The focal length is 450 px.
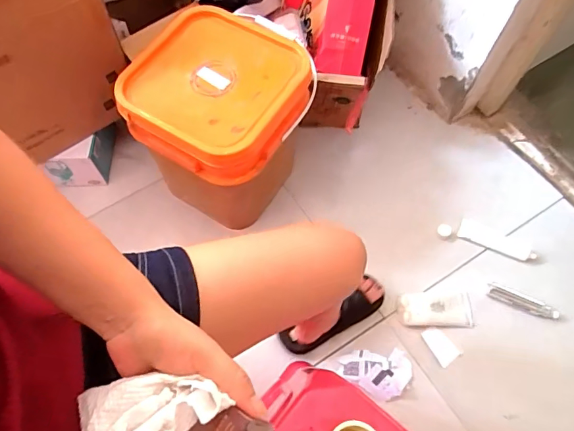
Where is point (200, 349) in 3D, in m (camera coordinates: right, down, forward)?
(-0.060, 0.092, 0.308)

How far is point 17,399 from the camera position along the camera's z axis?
29.6 centimetres

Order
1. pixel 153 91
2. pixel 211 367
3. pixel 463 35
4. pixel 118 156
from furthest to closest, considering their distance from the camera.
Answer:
pixel 118 156, pixel 463 35, pixel 153 91, pixel 211 367

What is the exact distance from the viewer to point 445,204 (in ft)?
3.71

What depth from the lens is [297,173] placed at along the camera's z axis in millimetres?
1145

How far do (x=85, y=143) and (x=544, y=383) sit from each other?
1143 millimetres

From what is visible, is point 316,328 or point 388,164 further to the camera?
point 388,164

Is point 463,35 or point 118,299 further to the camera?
point 463,35

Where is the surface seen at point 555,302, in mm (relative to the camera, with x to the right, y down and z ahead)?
(593, 194, 1042)

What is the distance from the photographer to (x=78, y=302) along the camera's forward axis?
1.051 ft

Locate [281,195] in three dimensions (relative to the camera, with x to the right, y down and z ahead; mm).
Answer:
(-17, -49, 1140)

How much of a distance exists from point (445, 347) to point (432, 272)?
165mm

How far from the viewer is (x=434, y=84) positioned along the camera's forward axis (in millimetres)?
1226

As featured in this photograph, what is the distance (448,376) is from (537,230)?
421mm

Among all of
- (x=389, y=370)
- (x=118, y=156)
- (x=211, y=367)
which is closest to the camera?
(x=211, y=367)

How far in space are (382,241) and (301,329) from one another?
30.0cm

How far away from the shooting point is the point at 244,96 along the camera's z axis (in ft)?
2.73

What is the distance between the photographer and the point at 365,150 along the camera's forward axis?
1194mm

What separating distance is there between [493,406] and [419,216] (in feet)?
1.43

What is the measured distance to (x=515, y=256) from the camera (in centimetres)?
109.0

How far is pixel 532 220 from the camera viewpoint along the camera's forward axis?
112.4cm

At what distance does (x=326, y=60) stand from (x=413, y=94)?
0.37 m
